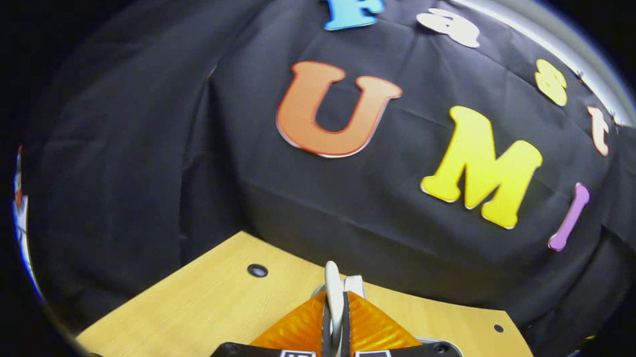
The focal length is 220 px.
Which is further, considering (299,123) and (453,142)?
(299,123)

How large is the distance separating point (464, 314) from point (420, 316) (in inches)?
7.69

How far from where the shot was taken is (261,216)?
0.593 m

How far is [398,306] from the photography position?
43.9 cm

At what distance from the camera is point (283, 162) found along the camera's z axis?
1.838 feet

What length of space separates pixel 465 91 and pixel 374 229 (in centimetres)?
49.9

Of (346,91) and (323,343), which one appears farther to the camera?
(346,91)

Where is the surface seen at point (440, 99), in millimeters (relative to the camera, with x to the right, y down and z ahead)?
(305, -246, 452)

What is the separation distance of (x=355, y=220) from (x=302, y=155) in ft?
0.764

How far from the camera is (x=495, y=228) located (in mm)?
427

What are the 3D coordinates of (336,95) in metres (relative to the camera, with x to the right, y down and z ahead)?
(0.042, -0.250, 0.521)

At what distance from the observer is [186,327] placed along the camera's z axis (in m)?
0.214

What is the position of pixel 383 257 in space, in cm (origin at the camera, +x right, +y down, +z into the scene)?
(17.6, 24.0, 51.8)

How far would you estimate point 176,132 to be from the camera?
52.2cm

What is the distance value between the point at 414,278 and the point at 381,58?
0.715 m

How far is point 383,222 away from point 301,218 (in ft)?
0.715

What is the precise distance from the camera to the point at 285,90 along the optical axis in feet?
1.805

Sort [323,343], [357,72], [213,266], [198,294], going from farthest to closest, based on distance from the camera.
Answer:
1. [357,72]
2. [213,266]
3. [198,294]
4. [323,343]

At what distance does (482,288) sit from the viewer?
0.450 meters

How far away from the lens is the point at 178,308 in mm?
243

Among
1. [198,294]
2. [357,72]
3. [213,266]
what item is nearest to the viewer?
[198,294]

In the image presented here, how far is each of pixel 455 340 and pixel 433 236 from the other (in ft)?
1.145

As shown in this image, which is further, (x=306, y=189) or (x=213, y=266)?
(x=306, y=189)
